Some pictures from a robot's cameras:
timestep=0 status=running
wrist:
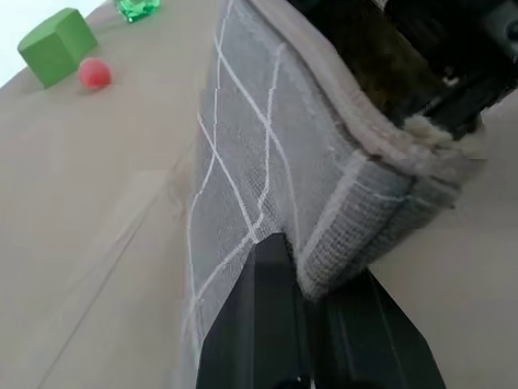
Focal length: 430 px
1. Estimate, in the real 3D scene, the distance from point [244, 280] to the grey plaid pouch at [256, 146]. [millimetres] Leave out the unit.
52
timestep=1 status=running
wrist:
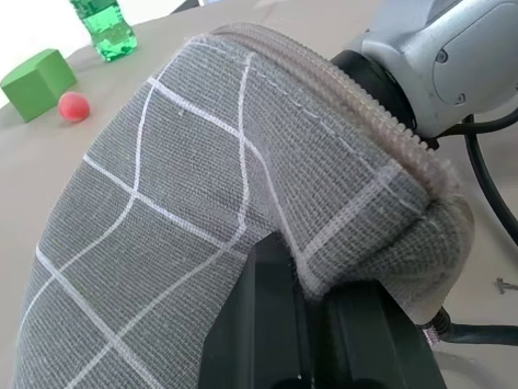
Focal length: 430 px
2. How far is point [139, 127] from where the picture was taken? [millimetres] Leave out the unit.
127
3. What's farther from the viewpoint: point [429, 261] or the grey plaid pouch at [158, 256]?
grey plaid pouch at [158, 256]
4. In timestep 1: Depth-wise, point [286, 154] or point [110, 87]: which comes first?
point [286, 154]
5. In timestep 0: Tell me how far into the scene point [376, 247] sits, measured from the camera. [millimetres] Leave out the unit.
65
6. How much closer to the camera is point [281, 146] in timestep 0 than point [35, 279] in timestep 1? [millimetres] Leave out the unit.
28
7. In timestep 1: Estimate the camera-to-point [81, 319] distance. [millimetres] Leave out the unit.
104
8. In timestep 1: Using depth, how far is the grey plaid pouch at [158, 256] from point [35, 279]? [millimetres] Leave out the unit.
42
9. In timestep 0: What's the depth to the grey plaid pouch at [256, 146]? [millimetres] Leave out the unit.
115
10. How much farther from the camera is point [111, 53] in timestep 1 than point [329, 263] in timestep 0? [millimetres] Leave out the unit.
574
